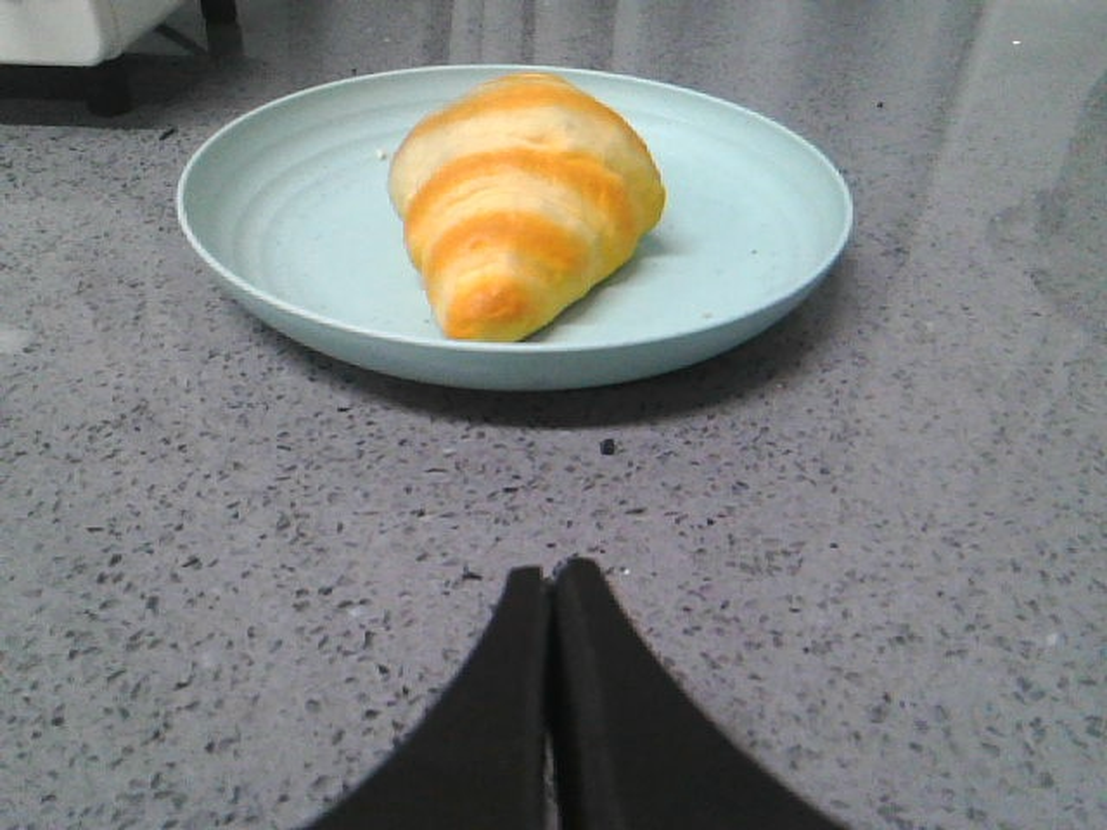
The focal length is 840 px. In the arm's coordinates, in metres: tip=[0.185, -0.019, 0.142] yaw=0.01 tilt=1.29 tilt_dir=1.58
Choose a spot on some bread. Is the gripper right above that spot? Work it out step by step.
Bread: at (521, 199)
Going straight down, the gripper lands at: (566, 771)
Error right in the picture ≈ -0.008 m
Error up in the picture ≈ 0.139 m
Picture right, in the arm's axes = (cos(yaw), sin(yaw)) = (cos(0.01), sin(0.01)) = (1.000, 0.010)
Picture up, in the arm's axes = (-sin(yaw), cos(yaw)) = (-0.010, 1.000)
Move = error right × picture right + error up × picture up = -0.008 × (1.000, 0.010) + 0.139 × (-0.010, 1.000) = (-0.009, 0.139) m
Target = tip + move = (0.185, -0.019) + (-0.009, 0.139) = (0.176, 0.120) m
Length of the move = √((-0.009)² + 0.139²) = 0.139 m
Lined up (within 0.02 m)? 0.139 ≥ 0.02, so no
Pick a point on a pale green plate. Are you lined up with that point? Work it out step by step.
Pale green plate: at (744, 225)
Going straight down, the gripper lands at: (566, 771)
Error right in the picture ≈ 0.066 m
Error up in the picture ≈ 0.188 m
Picture right, in the arm's axes = (cos(yaw), sin(yaw)) = (cos(0.01), sin(0.01)) = (1.000, 0.010)
Picture up, in the arm's axes = (-sin(yaw), cos(yaw)) = (-0.010, 1.000)
Move = error right × picture right + error up × picture up = 0.066 × (1.000, 0.010) + 0.188 × (-0.010, 1.000) = (0.064, 0.189) m
Target = tip + move = (0.185, -0.019) + (0.064, 0.189) = (0.249, 0.170) m
Length of the move = √(0.064² + 0.189²) = 0.200 m
Lined up (within 0.02 m)? 0.200 ≥ 0.02, so no
